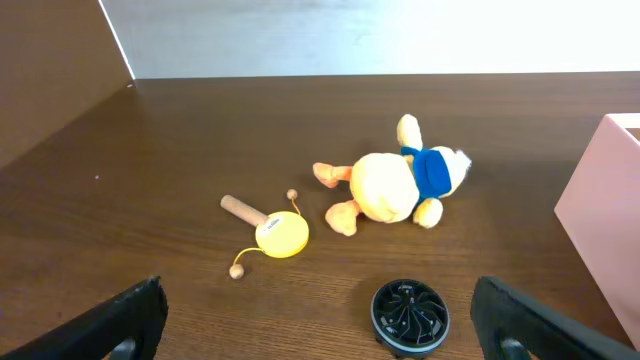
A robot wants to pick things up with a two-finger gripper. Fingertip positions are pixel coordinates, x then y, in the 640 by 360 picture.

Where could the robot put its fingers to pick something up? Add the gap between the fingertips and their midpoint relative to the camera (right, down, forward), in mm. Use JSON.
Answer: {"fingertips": [[245, 245], [268, 212]], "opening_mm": 46, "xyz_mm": [-64, 47, 322]}

